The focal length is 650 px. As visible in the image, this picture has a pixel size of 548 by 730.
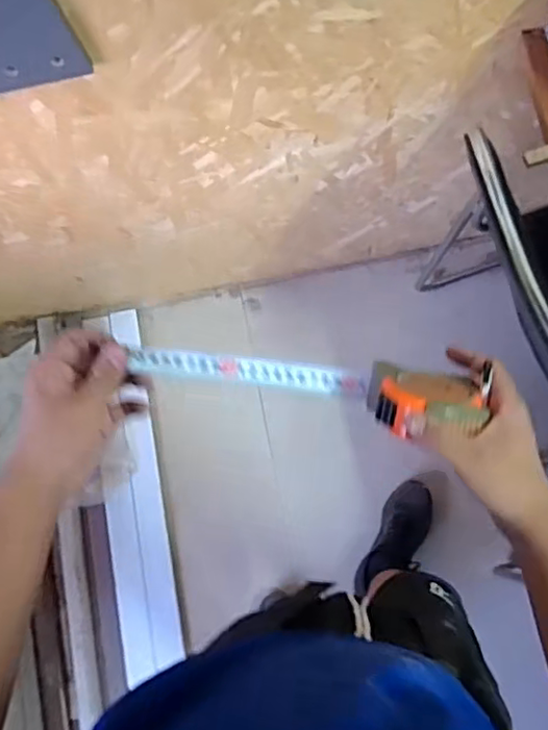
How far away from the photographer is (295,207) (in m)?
1.249

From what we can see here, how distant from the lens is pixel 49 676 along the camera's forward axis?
4.527 feet

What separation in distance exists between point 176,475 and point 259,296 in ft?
1.497

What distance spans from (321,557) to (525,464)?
3.333 ft

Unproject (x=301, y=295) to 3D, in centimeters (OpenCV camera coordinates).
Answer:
(7.4, -16.0, 154.1)

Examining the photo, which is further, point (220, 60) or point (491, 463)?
point (220, 60)

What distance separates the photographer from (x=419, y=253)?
156.2 cm

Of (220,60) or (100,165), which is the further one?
(100,165)

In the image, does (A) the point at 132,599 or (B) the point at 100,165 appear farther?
(A) the point at 132,599

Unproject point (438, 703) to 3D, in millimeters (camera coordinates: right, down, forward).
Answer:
(107, 218, 403)

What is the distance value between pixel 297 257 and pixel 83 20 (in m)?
0.791

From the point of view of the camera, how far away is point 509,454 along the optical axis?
1.486ft

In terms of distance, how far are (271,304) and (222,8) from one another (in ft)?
2.775

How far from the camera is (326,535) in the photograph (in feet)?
4.632

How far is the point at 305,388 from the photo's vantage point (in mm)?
535

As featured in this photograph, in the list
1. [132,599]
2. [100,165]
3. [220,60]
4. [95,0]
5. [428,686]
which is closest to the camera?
[428,686]

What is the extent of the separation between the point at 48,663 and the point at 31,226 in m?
0.893

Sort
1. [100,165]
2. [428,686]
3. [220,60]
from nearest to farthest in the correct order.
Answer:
[428,686] < [220,60] < [100,165]

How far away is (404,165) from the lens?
116.3 centimetres

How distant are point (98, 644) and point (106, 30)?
1.151 meters

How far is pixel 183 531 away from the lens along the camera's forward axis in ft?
4.722

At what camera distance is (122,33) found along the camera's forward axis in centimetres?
76.6

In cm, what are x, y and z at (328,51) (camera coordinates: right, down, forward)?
(7.6, -40.4, 85.6)
